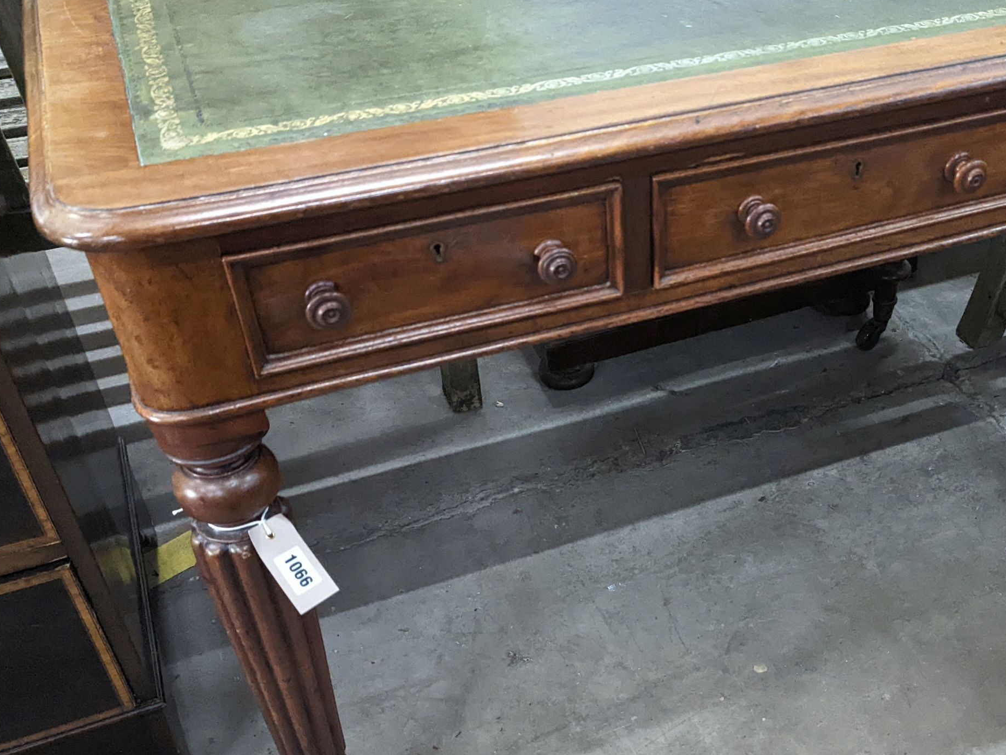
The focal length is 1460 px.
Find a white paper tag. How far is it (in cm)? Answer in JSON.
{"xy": [292, 563], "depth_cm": 135.3}
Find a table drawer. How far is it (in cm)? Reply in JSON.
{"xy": [840, 190], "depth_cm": 140.9}
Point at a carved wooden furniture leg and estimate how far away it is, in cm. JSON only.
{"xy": [268, 628], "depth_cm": 143.0}
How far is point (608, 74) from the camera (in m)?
1.325
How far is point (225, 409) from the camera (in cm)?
125.1
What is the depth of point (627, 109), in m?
1.272
